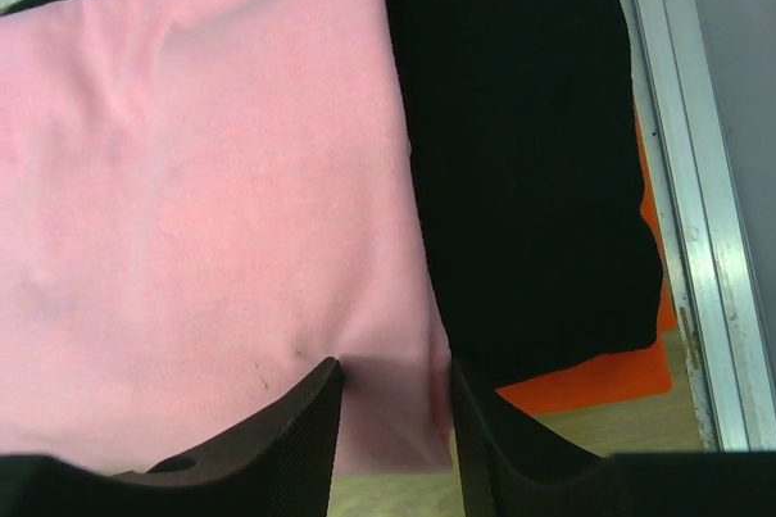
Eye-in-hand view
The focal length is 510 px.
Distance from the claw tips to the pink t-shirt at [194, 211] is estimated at 8.5 cm.
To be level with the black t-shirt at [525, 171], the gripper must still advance 4.6 cm.
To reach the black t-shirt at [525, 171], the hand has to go right.
